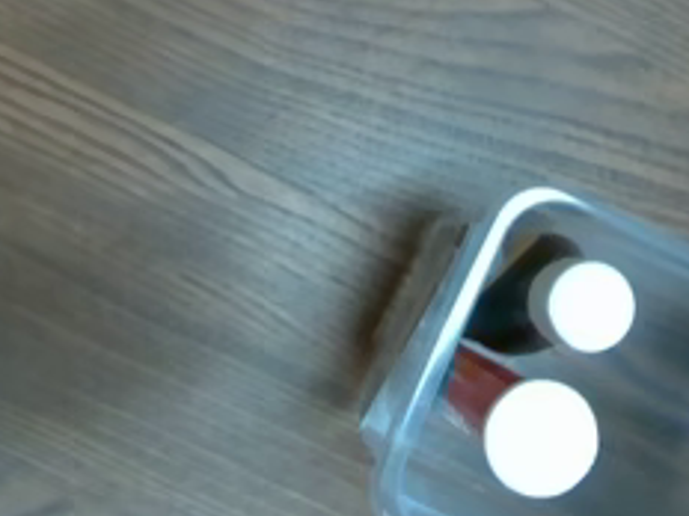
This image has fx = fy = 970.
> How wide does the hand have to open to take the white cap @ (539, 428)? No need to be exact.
3cm
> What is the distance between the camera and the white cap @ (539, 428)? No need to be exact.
28cm
